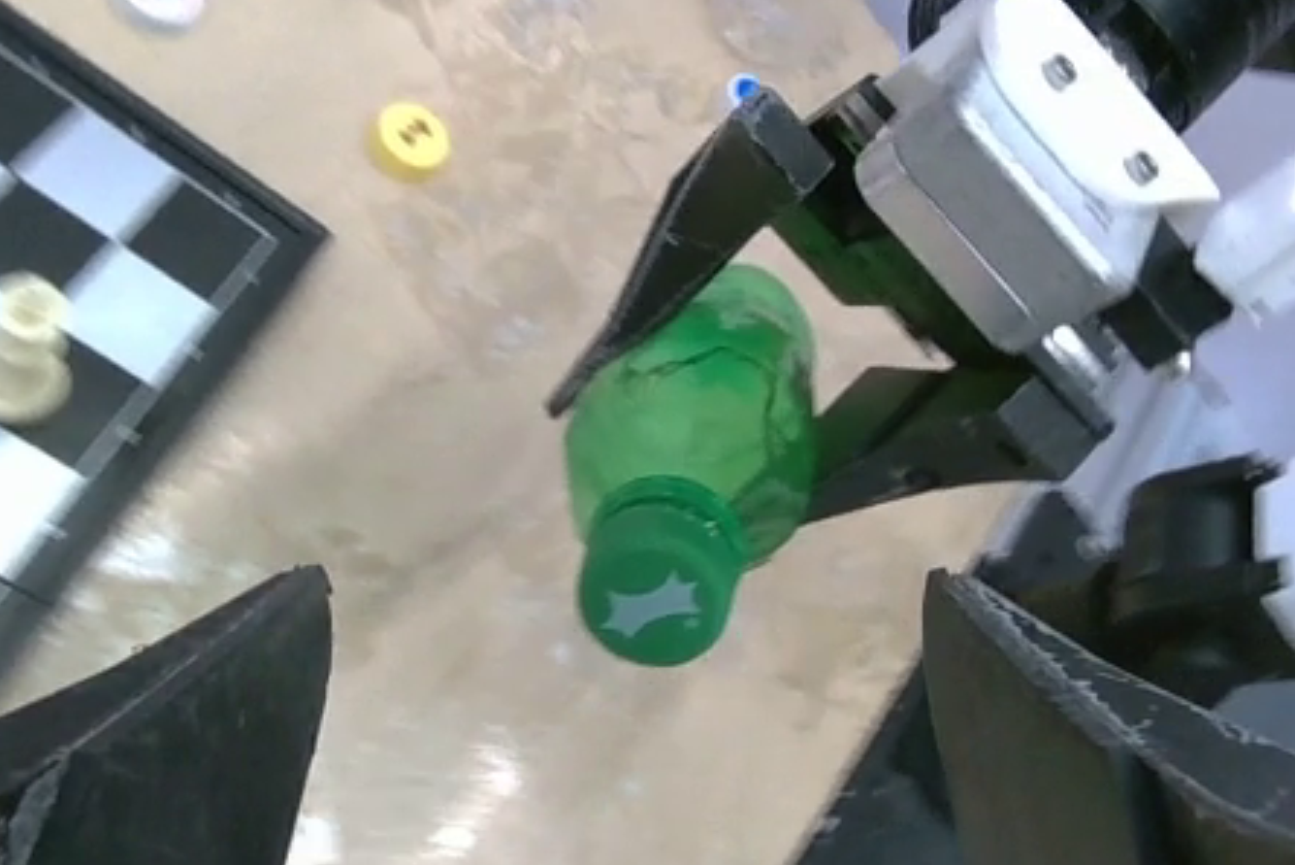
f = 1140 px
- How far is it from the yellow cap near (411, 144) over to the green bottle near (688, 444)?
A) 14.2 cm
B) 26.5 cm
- B) 26.5 cm
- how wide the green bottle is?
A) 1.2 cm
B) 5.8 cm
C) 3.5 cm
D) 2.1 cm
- B) 5.8 cm
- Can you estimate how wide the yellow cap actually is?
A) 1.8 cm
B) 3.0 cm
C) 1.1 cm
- B) 3.0 cm
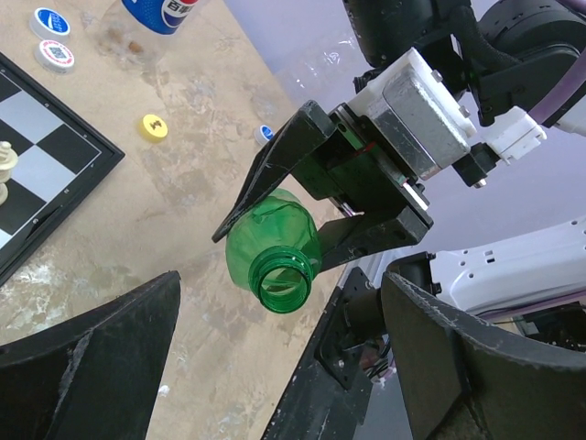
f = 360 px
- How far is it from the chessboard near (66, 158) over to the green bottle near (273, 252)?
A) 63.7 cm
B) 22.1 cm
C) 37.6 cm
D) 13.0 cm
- B) 22.1 cm
